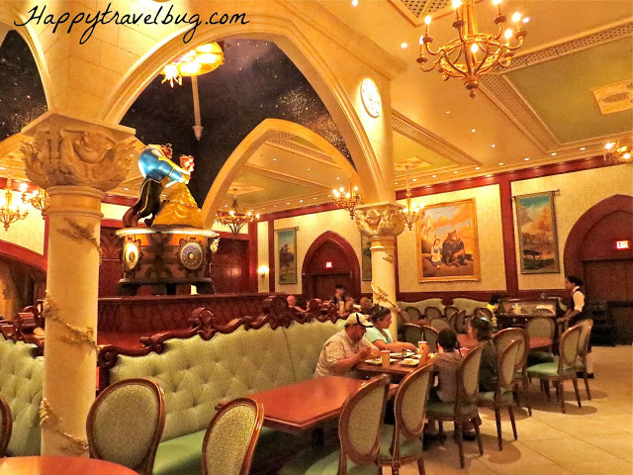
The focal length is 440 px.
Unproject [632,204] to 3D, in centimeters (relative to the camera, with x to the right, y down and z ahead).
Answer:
(740, -78, 1034)

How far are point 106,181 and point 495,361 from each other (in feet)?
12.7

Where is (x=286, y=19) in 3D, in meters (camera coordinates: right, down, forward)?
(-0.32, -2.34, 4.73)

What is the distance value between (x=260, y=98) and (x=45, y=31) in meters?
4.44

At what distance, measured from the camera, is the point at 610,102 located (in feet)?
26.3

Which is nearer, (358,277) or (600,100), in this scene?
(600,100)

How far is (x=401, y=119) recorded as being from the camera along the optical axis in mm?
8289

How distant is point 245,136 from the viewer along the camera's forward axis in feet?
25.8

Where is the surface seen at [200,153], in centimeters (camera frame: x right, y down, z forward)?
(-230, -165, 874)

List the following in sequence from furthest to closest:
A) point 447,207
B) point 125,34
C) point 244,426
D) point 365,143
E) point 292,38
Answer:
1. point 447,207
2. point 365,143
3. point 292,38
4. point 125,34
5. point 244,426

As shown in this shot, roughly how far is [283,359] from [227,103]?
541 centimetres

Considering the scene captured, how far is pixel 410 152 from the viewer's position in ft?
35.3

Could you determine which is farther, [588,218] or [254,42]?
[588,218]

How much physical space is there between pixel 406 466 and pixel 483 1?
16.3ft

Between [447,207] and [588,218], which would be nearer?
[588,218]

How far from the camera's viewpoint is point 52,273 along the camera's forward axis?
9.70 ft

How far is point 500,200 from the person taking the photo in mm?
11961

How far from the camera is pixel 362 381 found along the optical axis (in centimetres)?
362

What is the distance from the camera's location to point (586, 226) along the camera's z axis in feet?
35.6

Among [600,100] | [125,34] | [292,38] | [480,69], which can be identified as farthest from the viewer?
[600,100]

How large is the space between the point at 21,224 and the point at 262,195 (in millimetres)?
6976

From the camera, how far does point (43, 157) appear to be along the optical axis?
115 inches

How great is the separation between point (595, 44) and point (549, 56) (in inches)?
22.1
